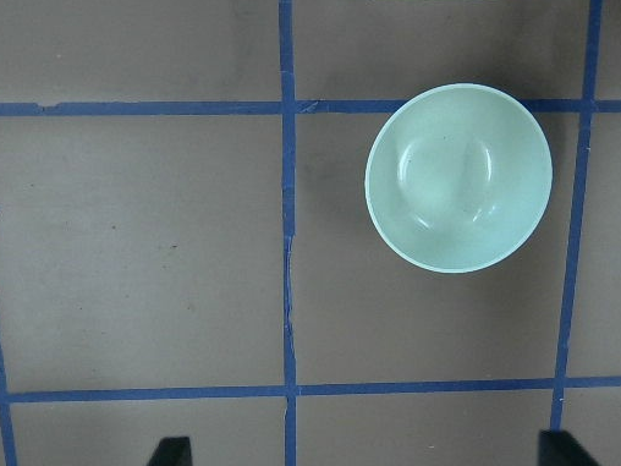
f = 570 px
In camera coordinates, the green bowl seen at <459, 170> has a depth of 45.7 cm.
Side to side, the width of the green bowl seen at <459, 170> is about 13.4 cm.
